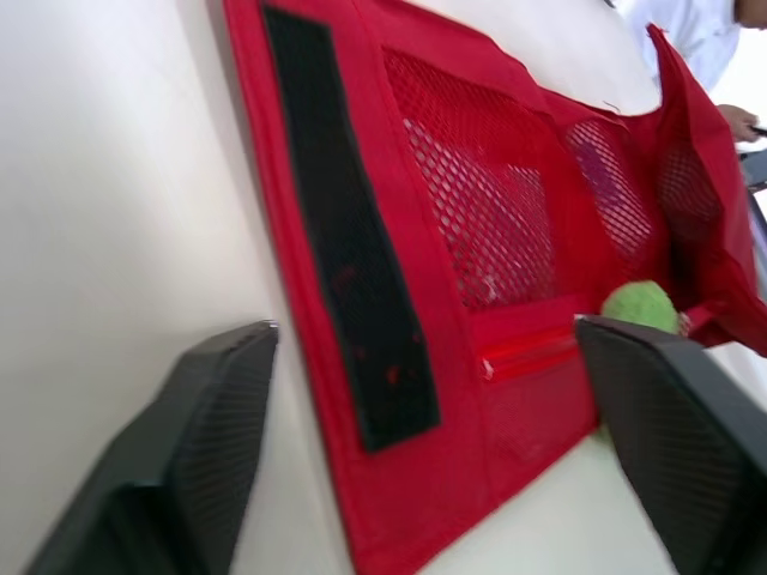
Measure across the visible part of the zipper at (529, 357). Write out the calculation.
Actual size ~ 1.1 cm
Edge pixels: (524, 337), (533, 372)
Apparent size = sqrt((533 - 524)**2 + (372 - 337)**2) = 36 px
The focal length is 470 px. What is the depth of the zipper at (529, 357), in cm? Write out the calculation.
Depth = focal length * actual size / apparent size = 470 * 1.1 / 36 = 14.4 cm
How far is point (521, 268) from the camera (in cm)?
16.2
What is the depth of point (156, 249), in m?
0.090
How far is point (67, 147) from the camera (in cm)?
8.5
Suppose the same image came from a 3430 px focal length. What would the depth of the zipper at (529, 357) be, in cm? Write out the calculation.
Depth = focal length * actual size / apparent size = 3430 * 1.1 / 36 = 104.8 cm
